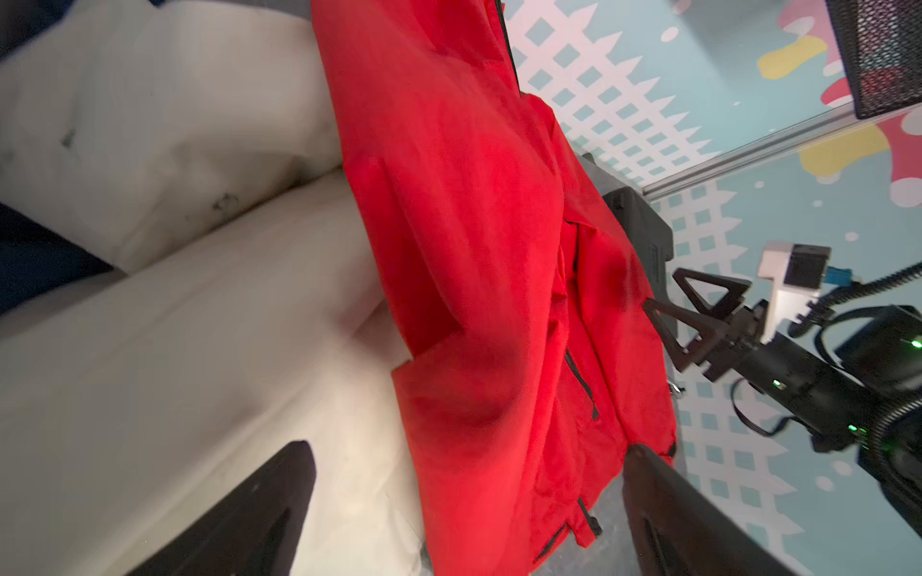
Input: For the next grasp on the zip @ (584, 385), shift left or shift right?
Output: right
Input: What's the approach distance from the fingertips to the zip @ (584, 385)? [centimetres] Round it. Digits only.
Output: 30
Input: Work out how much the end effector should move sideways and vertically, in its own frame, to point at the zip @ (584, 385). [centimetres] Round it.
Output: right: 18, down: 26
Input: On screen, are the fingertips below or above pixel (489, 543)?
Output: above
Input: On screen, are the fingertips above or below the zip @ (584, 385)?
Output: below
